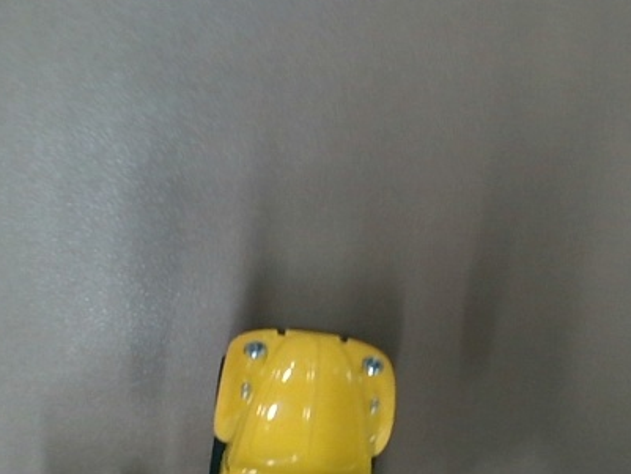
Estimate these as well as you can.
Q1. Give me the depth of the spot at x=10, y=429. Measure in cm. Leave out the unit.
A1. 16.3

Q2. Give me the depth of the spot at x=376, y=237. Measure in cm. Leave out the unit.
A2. 17.3

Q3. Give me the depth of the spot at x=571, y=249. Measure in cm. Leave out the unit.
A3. 17.8

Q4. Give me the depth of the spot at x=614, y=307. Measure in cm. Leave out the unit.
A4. 18.0

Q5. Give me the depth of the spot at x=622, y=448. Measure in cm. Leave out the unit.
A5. 18.0

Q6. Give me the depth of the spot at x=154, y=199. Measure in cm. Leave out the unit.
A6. 16.7

